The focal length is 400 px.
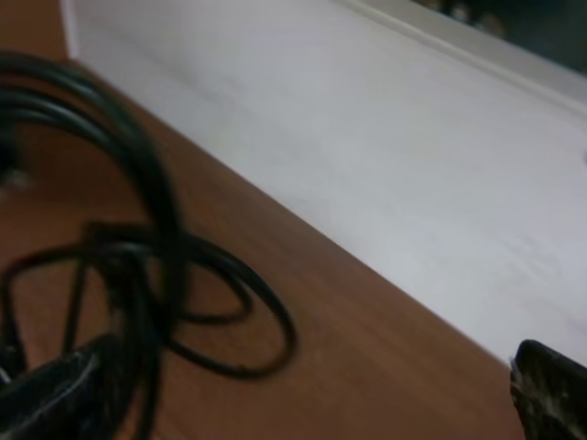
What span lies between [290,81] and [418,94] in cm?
21.4

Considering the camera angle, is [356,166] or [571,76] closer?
[571,76]

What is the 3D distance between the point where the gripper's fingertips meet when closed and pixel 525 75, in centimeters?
47.0

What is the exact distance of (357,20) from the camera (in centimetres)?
52.0

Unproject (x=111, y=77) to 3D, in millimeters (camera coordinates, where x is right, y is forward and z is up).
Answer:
(-416, 942, 328)

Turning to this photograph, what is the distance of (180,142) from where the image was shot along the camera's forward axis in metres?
0.848

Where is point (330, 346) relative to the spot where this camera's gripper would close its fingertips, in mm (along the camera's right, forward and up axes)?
(46, 463, -144)

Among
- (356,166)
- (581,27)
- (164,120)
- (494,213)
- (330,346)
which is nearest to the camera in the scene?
(581,27)

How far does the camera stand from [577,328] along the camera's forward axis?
0.502 metres

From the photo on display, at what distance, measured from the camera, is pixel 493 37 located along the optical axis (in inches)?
18.18

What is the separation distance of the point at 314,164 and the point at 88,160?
411mm

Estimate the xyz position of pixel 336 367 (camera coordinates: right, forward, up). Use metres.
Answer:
(0.060, 0.535, -0.200)

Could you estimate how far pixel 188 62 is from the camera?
0.759m

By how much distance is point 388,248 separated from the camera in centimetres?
64.7

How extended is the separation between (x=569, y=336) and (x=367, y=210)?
336 mm

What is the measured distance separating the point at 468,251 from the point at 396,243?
0.378ft

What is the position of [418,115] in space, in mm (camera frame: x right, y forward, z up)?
(169, 521, 140)

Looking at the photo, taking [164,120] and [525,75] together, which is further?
[164,120]

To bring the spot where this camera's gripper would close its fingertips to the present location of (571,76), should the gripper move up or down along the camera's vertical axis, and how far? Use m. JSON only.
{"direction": "up", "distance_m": 0.197}

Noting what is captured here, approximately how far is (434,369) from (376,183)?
0.945 feet

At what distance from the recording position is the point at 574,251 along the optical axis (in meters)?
0.466

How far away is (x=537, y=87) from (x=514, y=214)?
0.159 m

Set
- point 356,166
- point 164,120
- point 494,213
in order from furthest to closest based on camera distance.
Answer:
point 164,120, point 356,166, point 494,213

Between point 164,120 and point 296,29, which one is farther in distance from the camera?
point 164,120

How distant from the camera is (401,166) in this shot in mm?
570

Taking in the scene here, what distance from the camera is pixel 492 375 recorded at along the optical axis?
0.573 meters

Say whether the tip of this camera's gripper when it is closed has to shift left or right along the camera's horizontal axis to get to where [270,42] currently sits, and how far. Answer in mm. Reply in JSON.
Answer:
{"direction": "left", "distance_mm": 41}
